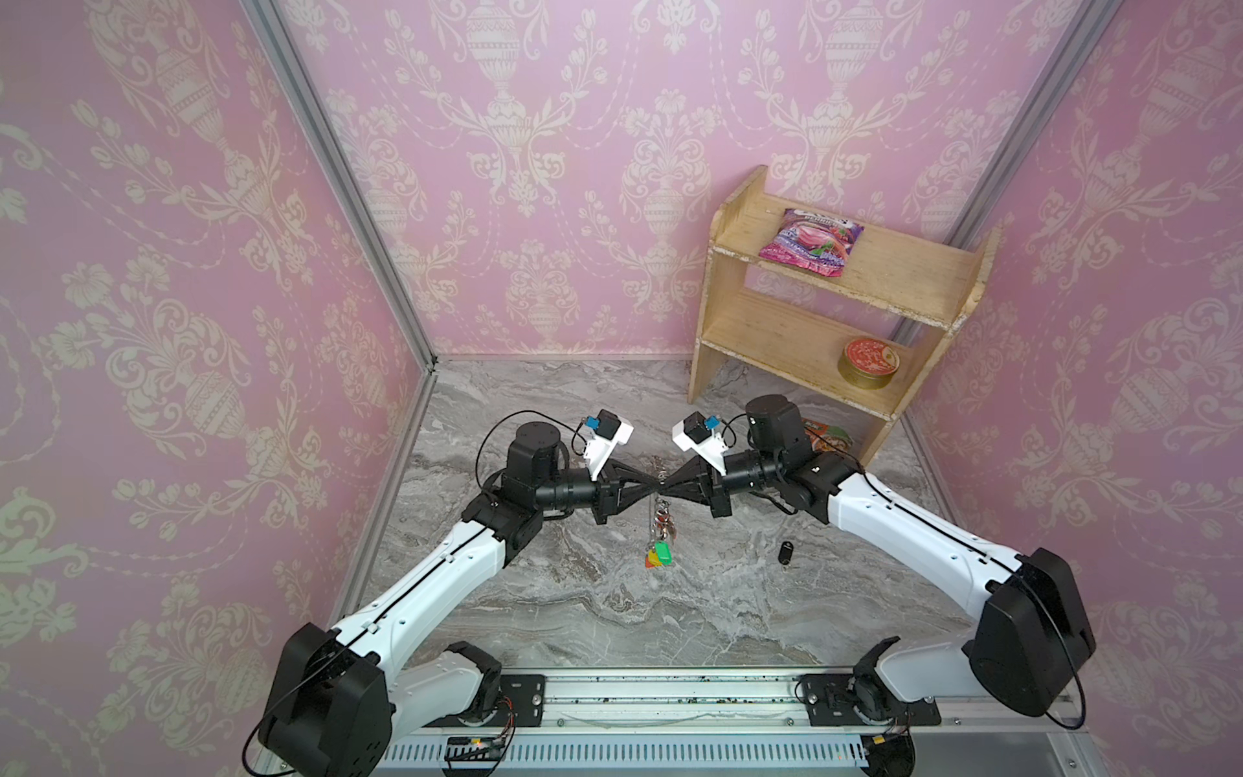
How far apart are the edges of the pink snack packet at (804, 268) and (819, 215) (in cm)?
10.8
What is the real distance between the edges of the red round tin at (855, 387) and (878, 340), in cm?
10.9
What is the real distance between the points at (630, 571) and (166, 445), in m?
0.69
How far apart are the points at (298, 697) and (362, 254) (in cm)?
85.9
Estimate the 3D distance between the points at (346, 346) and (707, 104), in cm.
80.1
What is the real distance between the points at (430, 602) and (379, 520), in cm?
61.7
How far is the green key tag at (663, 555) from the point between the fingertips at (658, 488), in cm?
10.2
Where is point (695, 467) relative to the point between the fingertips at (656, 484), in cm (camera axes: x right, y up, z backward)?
5.4, 3.0, 3.4
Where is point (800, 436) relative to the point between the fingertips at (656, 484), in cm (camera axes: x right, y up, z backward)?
18.4, 7.7, 9.0
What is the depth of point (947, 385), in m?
1.05
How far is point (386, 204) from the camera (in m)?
0.96
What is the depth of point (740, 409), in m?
1.14
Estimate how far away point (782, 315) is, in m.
1.02
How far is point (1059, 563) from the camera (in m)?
0.44
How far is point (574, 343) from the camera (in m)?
1.24
